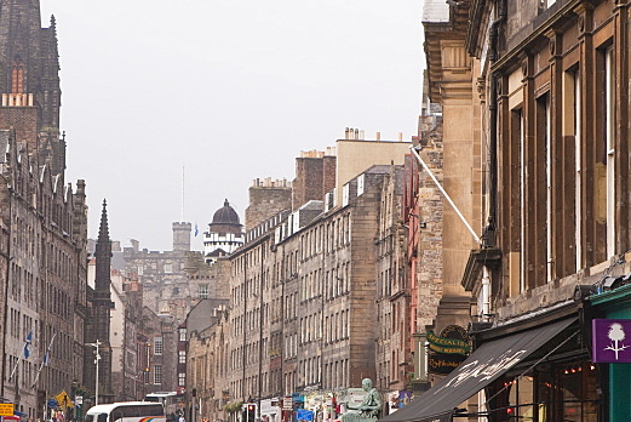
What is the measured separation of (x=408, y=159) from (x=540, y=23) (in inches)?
2115

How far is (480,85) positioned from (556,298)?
14.5 metres

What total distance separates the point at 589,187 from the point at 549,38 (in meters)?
2.91

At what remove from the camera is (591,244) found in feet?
70.0

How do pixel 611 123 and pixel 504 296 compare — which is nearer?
pixel 611 123

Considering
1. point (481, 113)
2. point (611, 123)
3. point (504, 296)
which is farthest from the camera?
point (481, 113)

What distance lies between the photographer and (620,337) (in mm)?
18999

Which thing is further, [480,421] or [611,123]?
[480,421]

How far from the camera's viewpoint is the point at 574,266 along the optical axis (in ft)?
73.4

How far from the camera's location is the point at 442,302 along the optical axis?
153 feet

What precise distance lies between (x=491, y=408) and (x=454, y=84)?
19681 mm

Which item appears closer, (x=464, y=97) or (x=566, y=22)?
(x=566, y=22)

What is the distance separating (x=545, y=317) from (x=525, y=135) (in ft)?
13.8

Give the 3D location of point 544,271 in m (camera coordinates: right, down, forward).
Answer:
(3.08, 0.81, 23.87)

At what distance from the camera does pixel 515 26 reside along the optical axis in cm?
2580

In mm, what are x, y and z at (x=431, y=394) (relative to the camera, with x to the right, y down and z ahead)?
(1601, 2527, 24219)

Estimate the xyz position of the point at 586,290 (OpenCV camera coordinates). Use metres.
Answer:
(3.10, 0.91, 20.28)

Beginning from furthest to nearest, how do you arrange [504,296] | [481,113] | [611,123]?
[481,113] > [504,296] > [611,123]

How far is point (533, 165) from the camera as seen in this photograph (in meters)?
24.3

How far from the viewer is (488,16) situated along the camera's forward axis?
3295cm

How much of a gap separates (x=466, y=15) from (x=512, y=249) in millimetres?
16509

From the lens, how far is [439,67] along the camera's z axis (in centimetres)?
4536

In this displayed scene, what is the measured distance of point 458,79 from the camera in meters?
44.3
